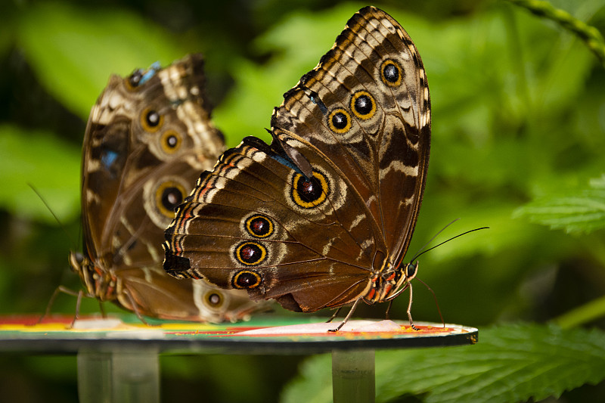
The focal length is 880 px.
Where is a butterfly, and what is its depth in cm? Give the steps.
Pixel: (320, 184)
Endpoints: (243, 288), (417, 52)
Size in pixels = √((417 − 243)² + (288 − 52)²) = 293 px
True size ≈ 7.8 cm
Depth = focal length × true size / size in pixels = 880 × 7.8 / 293 = 23.4 cm
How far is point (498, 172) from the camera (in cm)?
28.5
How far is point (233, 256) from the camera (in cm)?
23.3
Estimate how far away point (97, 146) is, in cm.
26.0
